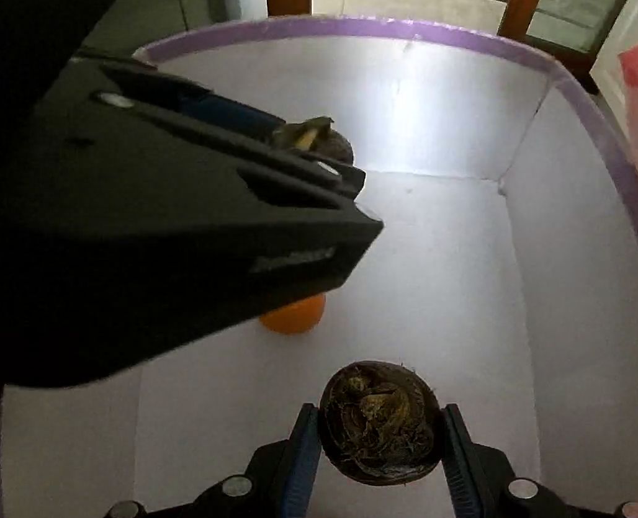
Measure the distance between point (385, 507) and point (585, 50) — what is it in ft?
5.178

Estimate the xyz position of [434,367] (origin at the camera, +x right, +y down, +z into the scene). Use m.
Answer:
(0.061, 0.058, 0.192)

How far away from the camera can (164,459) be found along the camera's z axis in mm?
177

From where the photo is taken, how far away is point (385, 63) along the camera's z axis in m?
0.196

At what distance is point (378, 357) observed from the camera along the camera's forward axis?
0.645 feet

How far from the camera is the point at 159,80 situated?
0.365 feet

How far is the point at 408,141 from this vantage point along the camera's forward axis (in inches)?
9.37

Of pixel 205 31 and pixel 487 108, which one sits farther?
pixel 487 108

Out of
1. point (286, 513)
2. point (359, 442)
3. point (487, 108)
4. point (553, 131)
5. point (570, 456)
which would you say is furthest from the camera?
point (487, 108)

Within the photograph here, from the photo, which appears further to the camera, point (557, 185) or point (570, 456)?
point (557, 185)

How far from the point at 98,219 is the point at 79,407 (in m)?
0.170

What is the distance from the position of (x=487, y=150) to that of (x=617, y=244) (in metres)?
0.123

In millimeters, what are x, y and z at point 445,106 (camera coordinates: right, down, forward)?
(73, -96, 211)

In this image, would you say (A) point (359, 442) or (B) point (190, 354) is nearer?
(A) point (359, 442)

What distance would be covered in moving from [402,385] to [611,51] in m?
1.327

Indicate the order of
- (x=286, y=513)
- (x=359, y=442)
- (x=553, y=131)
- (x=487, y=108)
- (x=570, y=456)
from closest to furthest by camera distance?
1. (x=286, y=513)
2. (x=359, y=442)
3. (x=570, y=456)
4. (x=553, y=131)
5. (x=487, y=108)

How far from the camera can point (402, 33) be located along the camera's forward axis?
17.9 cm

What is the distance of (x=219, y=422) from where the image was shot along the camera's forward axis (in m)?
0.185

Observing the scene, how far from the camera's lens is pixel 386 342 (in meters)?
0.200

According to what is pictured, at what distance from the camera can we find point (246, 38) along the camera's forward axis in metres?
0.183

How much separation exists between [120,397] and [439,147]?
245 mm

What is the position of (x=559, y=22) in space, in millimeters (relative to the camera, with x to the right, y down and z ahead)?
(774, -889, 957)

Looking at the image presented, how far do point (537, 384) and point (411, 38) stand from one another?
205 millimetres
